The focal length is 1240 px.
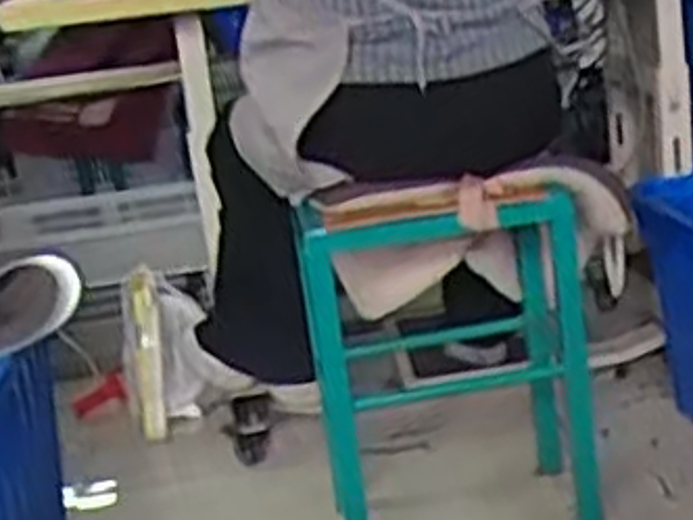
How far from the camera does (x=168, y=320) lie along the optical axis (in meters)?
2.271

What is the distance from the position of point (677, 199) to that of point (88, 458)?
1291 millimetres

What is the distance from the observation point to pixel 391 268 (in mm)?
1684

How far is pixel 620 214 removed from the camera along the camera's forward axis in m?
1.725

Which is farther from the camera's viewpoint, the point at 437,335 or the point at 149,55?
the point at 149,55

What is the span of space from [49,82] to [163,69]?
9.16 inches

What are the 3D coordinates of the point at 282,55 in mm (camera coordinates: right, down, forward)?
(-86, -278, 1708)

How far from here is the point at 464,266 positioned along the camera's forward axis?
1.796m

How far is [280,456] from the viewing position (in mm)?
2222

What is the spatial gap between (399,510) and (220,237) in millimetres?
580

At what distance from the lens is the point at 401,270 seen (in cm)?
172.4

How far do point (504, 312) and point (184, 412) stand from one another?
77.1 cm

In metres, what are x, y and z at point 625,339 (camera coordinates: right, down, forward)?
(0.521, 0.148, 2.291)

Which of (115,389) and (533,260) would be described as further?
(115,389)

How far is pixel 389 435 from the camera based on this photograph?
216.5 centimetres

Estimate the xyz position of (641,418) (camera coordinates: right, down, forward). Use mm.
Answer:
(509, 273, 2106)

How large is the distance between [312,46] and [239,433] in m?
0.764

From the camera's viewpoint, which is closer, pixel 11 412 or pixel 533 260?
pixel 11 412

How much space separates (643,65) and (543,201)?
60.4 centimetres

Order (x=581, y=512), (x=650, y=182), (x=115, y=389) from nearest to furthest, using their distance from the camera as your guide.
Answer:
(x=581, y=512), (x=650, y=182), (x=115, y=389)

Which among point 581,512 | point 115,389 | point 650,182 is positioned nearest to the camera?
point 581,512

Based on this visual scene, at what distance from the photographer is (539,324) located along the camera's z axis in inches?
75.73

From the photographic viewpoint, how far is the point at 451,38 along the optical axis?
1.594 metres
